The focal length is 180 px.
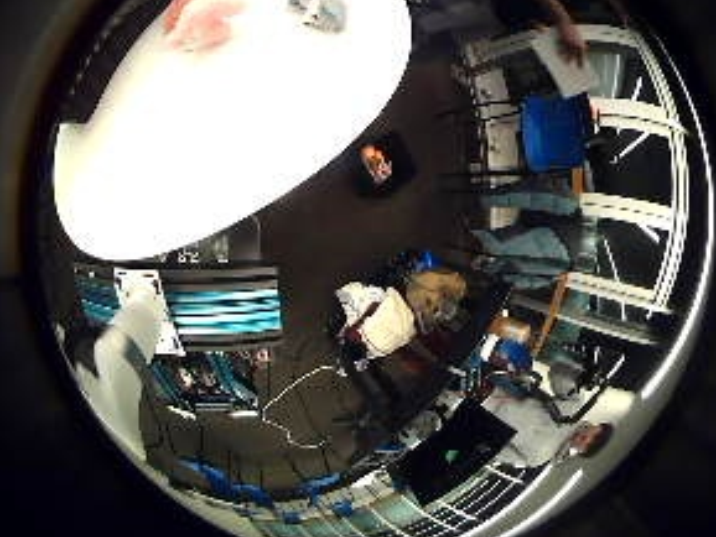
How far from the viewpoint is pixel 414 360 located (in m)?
1.310

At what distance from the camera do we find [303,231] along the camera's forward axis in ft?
3.282

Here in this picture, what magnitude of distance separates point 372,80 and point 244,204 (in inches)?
12.23

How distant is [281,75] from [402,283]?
41.45 inches

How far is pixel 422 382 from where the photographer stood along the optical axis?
0.629 meters

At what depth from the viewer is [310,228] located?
1.013 metres

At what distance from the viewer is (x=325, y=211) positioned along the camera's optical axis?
101.6cm

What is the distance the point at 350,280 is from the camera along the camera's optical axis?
1240 mm

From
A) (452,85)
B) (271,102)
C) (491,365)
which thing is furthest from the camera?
(452,85)

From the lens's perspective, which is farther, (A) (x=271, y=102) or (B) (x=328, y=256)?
(B) (x=328, y=256)

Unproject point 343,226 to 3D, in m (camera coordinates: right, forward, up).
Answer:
(-0.092, 1.094, 0.250)

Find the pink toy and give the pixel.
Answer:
(199, 11)

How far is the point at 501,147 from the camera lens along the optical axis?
1467mm

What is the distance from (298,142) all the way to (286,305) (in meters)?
1.025

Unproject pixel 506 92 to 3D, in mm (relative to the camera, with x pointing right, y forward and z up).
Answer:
(1814, 1097, 2038)

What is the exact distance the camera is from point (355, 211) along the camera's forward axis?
3.604 ft

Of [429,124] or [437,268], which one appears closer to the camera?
[437,268]

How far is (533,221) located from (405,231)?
3.193 ft
